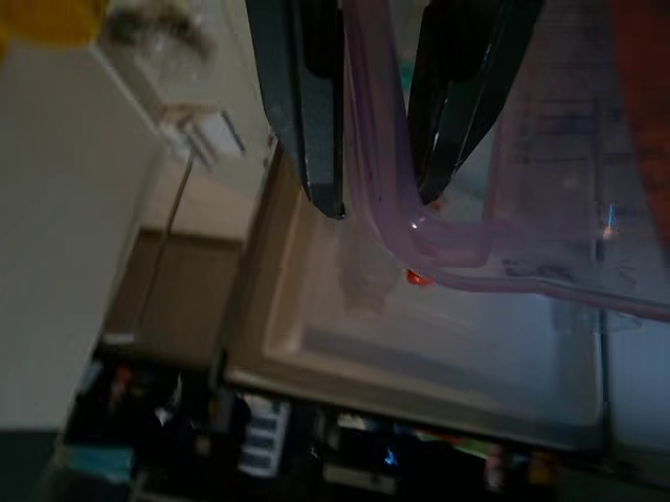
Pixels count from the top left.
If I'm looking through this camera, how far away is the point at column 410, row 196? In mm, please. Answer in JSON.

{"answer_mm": 93}

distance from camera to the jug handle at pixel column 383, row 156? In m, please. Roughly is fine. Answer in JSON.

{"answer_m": 0.09}

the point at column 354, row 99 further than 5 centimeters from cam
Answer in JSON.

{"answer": true}

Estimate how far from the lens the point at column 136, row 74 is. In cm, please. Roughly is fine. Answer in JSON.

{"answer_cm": 105}

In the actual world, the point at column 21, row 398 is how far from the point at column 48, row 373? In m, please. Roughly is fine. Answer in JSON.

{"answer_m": 0.07}

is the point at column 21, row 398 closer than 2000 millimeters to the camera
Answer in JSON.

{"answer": true}

